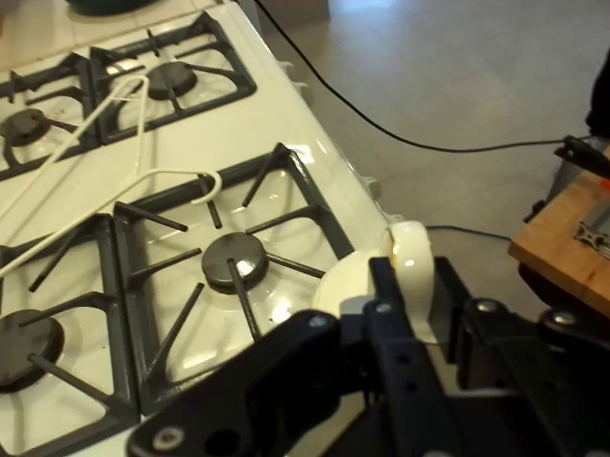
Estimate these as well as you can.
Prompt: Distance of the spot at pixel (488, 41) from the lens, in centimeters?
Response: 247.0 centimeters

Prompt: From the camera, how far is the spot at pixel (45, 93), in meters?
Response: 0.864 meters

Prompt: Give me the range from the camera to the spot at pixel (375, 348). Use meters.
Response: 0.103 meters

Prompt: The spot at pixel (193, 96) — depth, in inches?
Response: 30.6 inches

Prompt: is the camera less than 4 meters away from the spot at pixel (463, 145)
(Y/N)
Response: Y

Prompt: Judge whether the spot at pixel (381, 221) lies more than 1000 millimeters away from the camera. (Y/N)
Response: N

